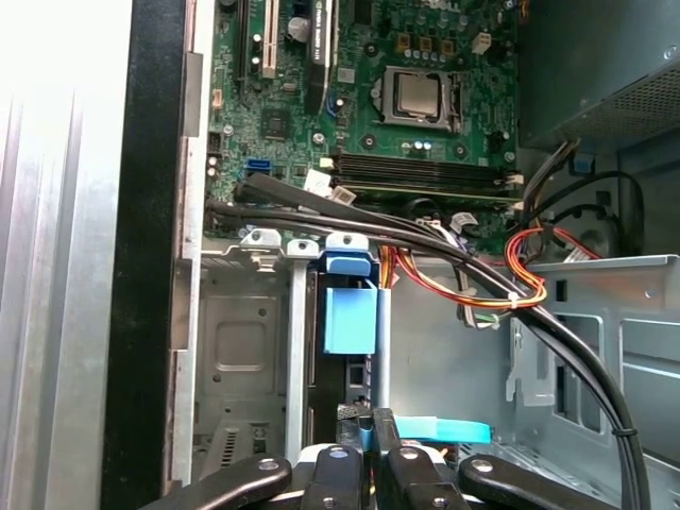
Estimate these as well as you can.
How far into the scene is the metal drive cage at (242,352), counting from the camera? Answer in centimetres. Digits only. 30.9
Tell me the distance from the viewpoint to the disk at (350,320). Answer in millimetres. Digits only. 168
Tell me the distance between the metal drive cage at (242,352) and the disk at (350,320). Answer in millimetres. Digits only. 165
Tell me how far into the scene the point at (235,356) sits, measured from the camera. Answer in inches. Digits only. 12.1
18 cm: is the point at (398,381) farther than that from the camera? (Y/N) Y
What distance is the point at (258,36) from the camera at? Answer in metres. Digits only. 0.302
